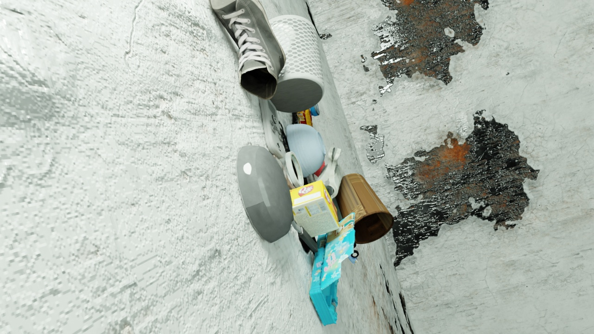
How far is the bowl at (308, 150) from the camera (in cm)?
115.1
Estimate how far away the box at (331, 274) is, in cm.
94.7
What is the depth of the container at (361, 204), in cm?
120.7
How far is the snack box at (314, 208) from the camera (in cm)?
94.9
